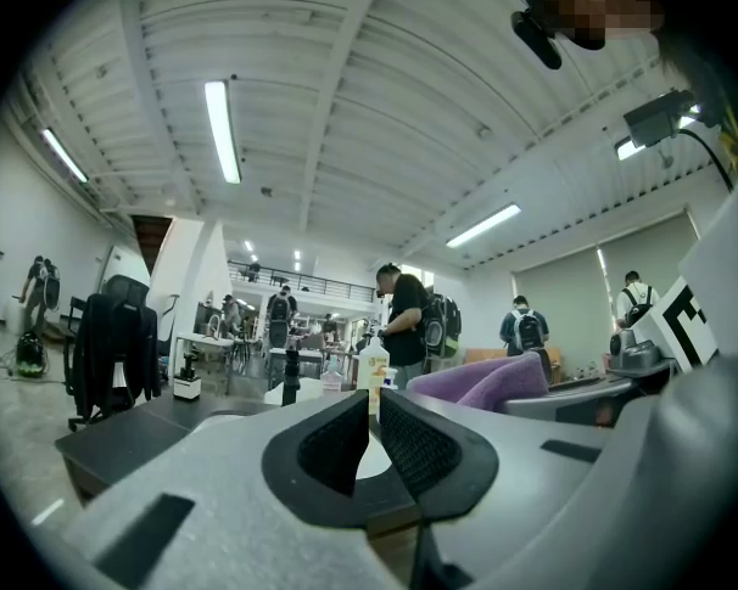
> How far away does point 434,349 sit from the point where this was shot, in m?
About 1.049 meters.
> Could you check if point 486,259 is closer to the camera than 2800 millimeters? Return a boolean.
False
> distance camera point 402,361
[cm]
104.9 centimeters.
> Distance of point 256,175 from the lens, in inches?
It's about 76.5 inches away.
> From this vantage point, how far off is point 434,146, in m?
Depth: 1.497 meters.
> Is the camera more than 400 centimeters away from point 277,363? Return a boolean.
False
